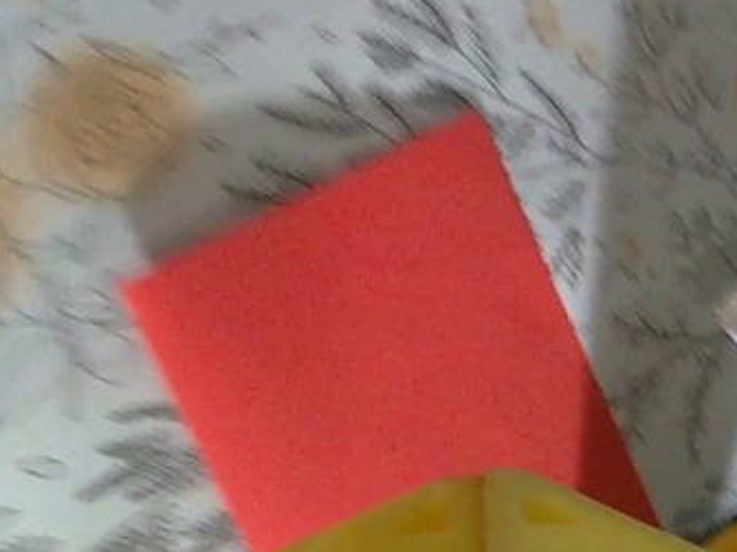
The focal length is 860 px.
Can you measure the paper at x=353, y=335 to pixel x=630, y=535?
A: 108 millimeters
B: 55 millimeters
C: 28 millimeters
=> A
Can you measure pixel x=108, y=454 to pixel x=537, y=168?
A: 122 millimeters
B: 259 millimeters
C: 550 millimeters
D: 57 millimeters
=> A
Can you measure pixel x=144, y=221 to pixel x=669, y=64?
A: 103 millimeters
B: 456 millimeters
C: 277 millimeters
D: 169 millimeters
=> D
